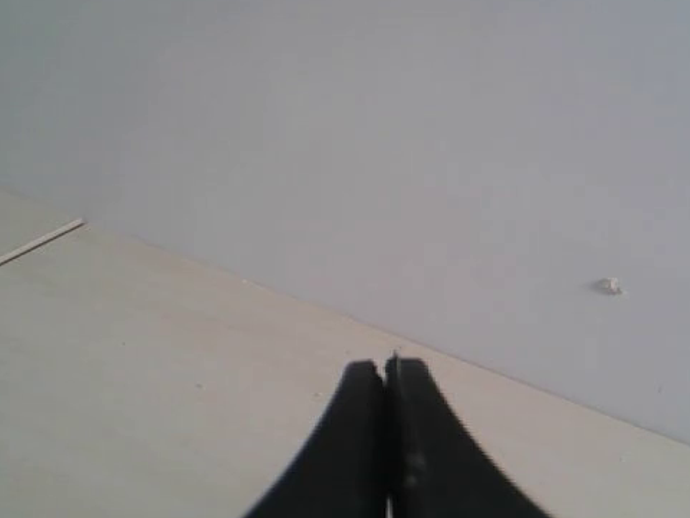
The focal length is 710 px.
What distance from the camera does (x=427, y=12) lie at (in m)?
0.584

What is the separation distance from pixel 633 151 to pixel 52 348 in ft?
1.613

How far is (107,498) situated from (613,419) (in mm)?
480

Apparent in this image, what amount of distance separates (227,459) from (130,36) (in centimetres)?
38.8

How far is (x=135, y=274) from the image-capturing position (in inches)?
26.76

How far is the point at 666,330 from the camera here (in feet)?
2.134

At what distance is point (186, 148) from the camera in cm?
68.0

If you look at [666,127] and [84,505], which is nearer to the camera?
[84,505]

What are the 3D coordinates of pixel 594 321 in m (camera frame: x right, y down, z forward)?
(0.235, 0.059, 0.662)

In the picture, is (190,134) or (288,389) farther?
(190,134)

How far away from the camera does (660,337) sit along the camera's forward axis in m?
0.654

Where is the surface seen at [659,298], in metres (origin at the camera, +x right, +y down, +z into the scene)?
(0.287, 0.036, 0.641)

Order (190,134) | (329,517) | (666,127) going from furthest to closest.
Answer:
(190,134) → (666,127) → (329,517)

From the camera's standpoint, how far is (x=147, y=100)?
66.9 centimetres

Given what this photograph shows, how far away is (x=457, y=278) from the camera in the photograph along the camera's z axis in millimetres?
673

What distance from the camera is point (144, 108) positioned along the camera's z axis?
0.673m

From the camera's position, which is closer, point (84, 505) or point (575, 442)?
point (84, 505)

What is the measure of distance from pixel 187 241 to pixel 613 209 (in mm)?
412

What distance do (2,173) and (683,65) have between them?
2.153ft

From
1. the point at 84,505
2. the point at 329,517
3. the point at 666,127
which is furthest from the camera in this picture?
the point at 666,127

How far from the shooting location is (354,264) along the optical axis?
0.690 m

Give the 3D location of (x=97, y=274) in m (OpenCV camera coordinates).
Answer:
(-0.226, 0.013, 0.660)

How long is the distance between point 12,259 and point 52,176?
12.3 cm
